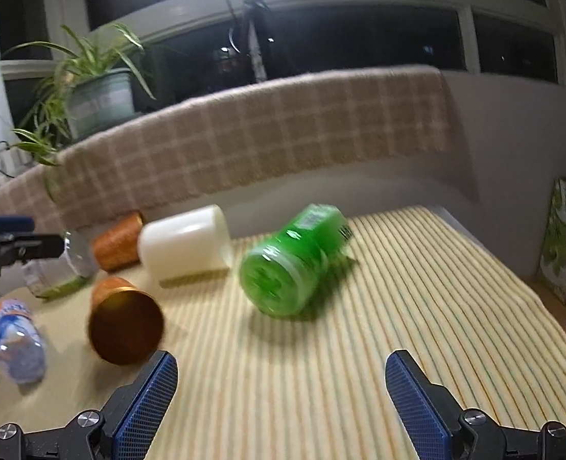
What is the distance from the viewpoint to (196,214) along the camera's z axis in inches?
13.09

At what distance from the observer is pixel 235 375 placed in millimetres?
216

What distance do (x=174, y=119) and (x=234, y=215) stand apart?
0.161 meters

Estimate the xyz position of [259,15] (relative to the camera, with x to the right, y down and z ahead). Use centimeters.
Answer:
(-3.7, -35.1, 42.2)

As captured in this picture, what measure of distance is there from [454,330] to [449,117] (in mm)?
336

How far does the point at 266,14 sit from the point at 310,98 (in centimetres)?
19.6

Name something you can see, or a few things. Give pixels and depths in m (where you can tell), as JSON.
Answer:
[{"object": "white cup", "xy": [185, 243], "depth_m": 0.322}, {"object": "blue-labelled water bottle", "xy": [16, 338]}, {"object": "green bottle", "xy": [290, 265], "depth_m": 0.241}]

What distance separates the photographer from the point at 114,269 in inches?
15.94

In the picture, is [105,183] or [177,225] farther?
[105,183]

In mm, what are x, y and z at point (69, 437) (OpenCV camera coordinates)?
(-56, 52, 54)

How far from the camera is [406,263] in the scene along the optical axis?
305 millimetres

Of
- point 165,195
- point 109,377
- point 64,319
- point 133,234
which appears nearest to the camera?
point 109,377

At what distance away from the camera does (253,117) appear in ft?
1.288

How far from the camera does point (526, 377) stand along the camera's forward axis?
5.99 inches

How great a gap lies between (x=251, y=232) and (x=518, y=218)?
1.673 feet

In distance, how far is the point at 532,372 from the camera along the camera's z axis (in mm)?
154

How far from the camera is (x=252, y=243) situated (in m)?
0.405

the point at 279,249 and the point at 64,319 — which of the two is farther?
the point at 64,319
